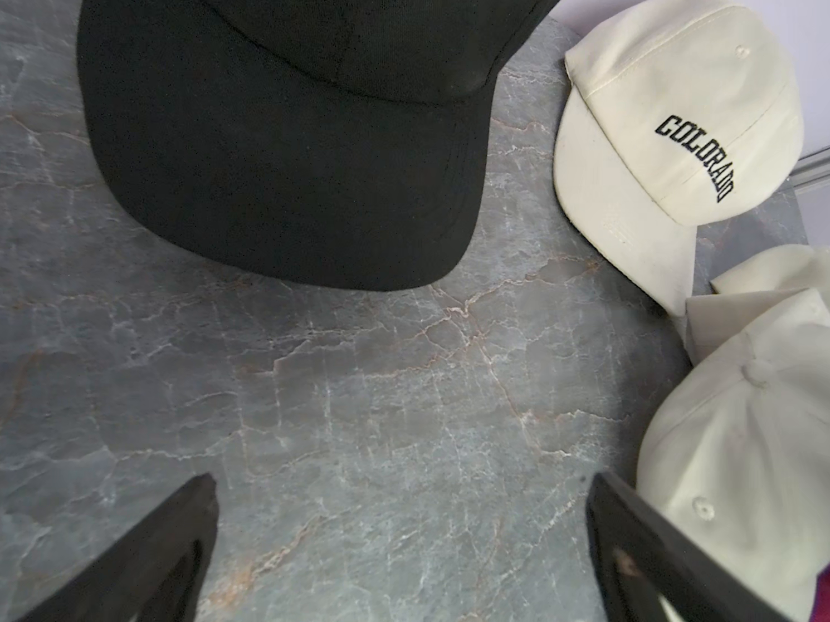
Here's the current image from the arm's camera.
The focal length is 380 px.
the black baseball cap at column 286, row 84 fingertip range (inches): 6.0
